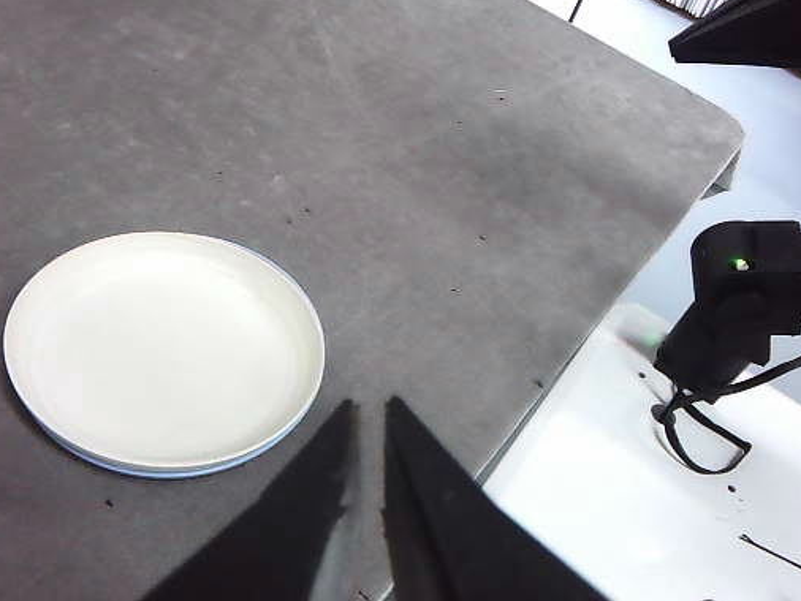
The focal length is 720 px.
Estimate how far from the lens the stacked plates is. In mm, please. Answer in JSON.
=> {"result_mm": 505}
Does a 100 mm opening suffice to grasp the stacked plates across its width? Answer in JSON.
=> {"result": false}
